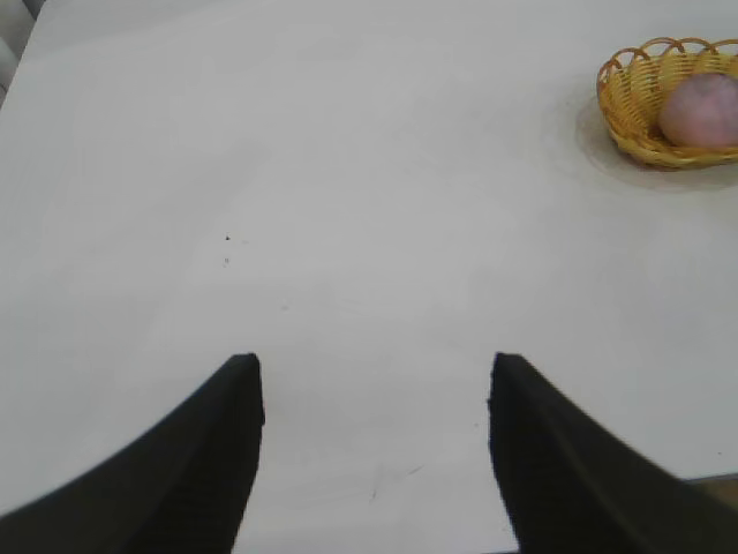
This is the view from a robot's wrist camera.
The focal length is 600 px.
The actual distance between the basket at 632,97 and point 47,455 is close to 47.7 centimetres.
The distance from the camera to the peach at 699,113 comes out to 43.2 centimetres.
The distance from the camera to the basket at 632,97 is 47.5 centimetres.
